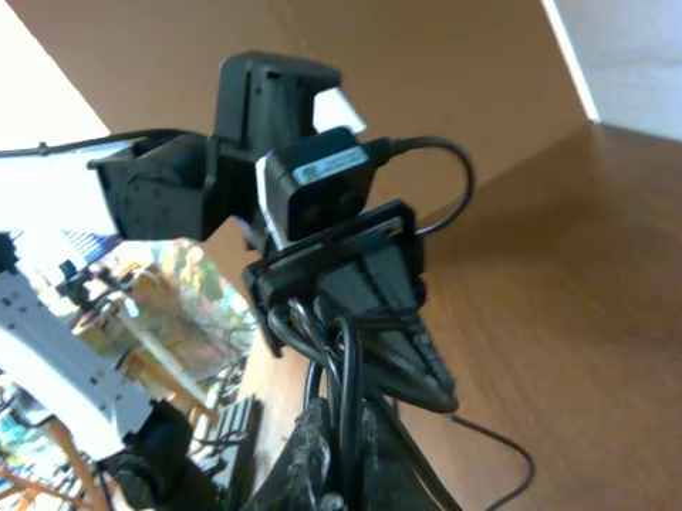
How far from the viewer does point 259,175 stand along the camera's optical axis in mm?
196

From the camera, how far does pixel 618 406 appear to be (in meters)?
0.387

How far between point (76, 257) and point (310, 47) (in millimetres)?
1762

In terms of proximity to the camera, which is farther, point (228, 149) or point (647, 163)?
point (647, 163)

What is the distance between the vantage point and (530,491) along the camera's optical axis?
0.370 meters

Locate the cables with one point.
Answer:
(350, 372)

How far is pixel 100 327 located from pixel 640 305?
6.627 ft

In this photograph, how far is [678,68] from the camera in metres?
0.588

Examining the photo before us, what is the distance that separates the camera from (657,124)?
69.6 centimetres

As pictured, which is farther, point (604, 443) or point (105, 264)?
point (105, 264)

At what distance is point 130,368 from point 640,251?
5.942ft

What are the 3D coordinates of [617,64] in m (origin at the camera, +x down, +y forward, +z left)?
(-0.301, 0.710, -0.435)

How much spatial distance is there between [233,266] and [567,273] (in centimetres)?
67.1

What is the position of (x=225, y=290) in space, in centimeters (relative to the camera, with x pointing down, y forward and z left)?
(18.8, 250.9, 62.4)

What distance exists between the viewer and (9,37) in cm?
216.6

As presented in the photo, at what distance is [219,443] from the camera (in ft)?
2.061

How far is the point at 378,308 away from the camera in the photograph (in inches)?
8.53

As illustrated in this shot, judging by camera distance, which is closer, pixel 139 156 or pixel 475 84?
pixel 139 156
